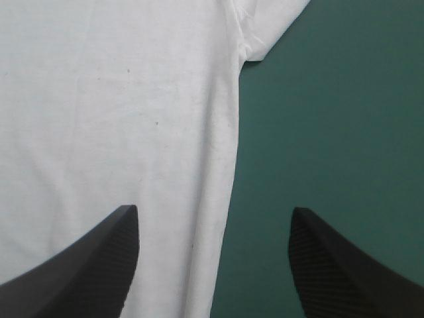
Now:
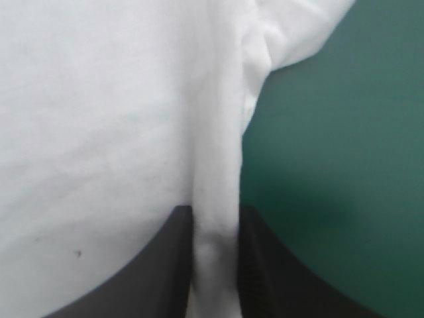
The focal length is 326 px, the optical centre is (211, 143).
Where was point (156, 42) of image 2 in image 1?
[212, 51]
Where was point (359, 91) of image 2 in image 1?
[279, 80]
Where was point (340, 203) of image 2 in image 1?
[271, 118]
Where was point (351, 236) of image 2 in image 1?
[275, 132]
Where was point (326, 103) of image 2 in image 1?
[268, 82]
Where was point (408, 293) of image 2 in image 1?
[296, 159]
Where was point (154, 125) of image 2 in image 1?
[206, 78]
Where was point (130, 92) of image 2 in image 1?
[200, 65]
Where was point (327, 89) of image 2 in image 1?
[269, 77]
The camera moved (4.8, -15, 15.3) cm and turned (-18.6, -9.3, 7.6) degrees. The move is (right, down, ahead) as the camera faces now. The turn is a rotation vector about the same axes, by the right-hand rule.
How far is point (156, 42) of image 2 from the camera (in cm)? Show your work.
Match in image 1: (212, 51)
Lens distortion: small
Without the rotation = (212, 51) rotated by (18.6, 9.3, -7.6) degrees = (248, -85)
Parallax in y = -85 - 42 = -127 px
Pixels from centre = -85 - 143 = -228 px
Depth = (focal length * move down - pixels from centre * move ahead) / parallax = (326 * (-15) - (-228) * 15.3) / (-127) = (-4890 - (-3488.4)) / (-127) = -1401.6 / (-127) = 11.0 cm
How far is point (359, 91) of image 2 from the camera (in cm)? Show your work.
Match in image 1: (279, 80)
Lens distortion: small
Without the rotation = (279, 80) rotated by (18.6, 9.3, -7.6) degrees = (332, -63)
Parallax in y = -63 - 91 = -154 px
Pixels from centre = -63 - 143 = -206 px
Depth = (focal length * move down - pixels from centre * move ahead) / parallax = (326 * (-15) - (-206) * 15.3) / (-154) = (-4890 - (-3151.8)) / (-154) = -1738.2 / (-154) = 11.3 cm
